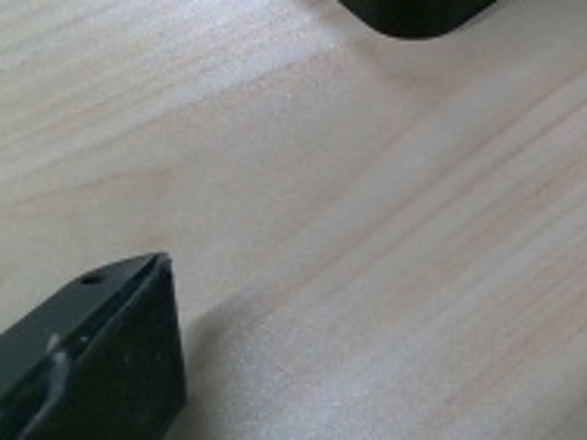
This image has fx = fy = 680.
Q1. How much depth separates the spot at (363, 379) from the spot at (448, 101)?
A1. ~0.022 m

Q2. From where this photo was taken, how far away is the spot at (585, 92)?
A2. ~0.118 m

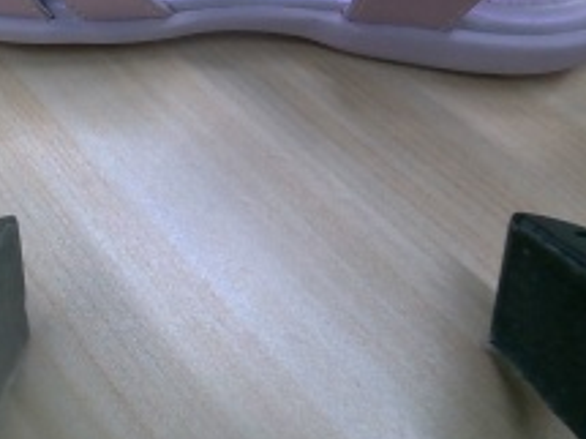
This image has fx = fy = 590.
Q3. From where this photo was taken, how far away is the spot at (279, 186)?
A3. ~0.116 m

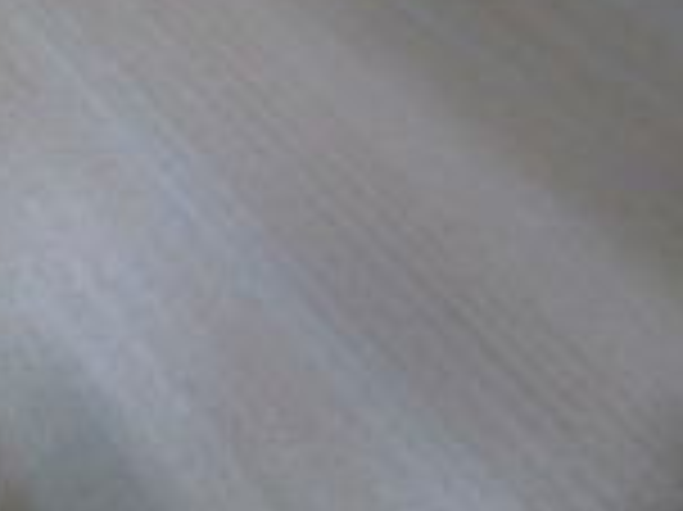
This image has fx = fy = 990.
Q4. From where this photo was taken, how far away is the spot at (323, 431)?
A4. ~0.106 m

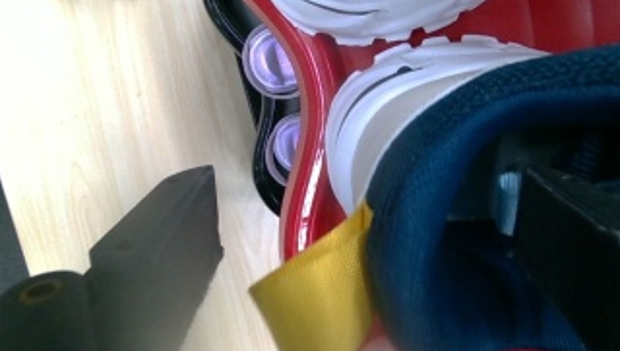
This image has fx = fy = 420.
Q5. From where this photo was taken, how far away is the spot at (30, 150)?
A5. ~0.446 m

